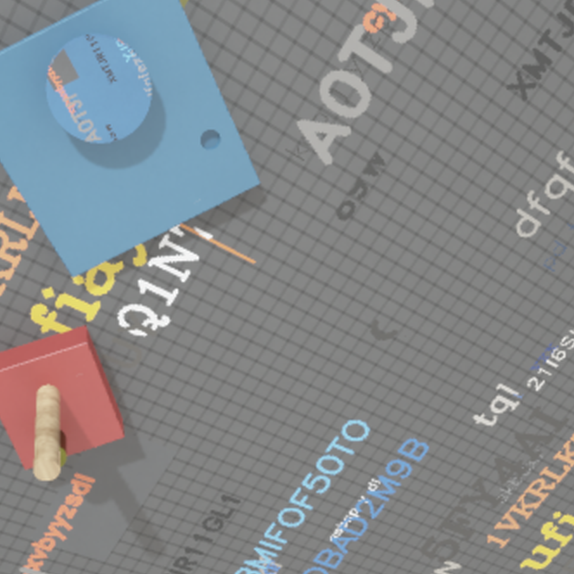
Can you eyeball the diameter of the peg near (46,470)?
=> 0.5 in
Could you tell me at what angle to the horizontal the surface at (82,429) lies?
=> 0 deg
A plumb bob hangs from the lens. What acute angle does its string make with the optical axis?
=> 30 deg
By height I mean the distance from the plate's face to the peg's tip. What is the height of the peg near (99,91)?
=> 0.4 in
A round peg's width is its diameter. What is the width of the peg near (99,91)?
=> 1.8 in
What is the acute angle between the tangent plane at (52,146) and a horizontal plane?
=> 0 deg
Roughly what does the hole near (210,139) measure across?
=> 0.4 in
